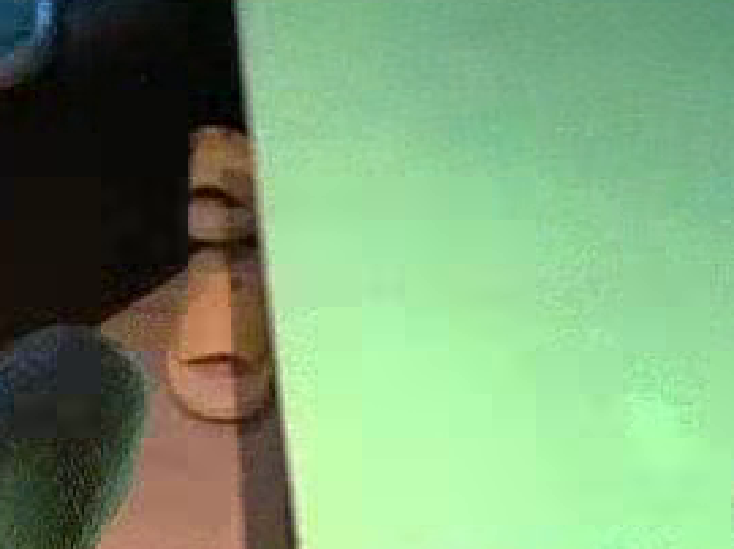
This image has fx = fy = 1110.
The camera depth at the spot at (697, 270) is 38.3 centimetres.
When the spot at (468, 319) and the spot at (466, 153) are compared by camera distance, the farther is the spot at (466, 153).
Ranking the spot at (292, 93) and the spot at (596, 373) by depth, the farther comes out as the spot at (292, 93).
The image puts the spot at (6, 447) at a depth of 7.7 centimetres.
Judging by eye, the spot at (164, 245) is 103.3 centimetres from the camera.
The spot at (468, 319) and the spot at (697, 270) are 9.2 centimetres apart.
The segment joining the spot at (466, 153) and the spot at (292, 93) has a length of 7.0 centimetres.
